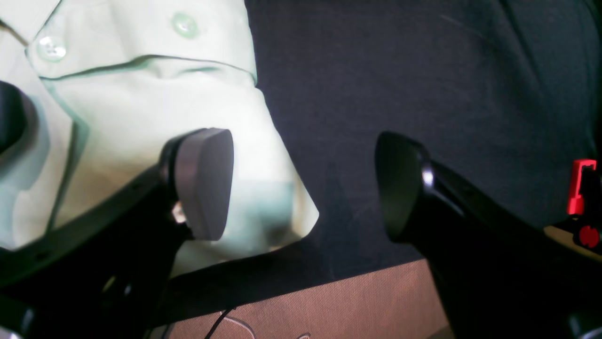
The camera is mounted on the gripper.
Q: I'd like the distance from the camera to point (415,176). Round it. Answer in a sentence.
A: The estimated depth of point (415,176) from the camera is 0.07m.
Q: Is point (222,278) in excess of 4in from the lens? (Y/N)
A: Y
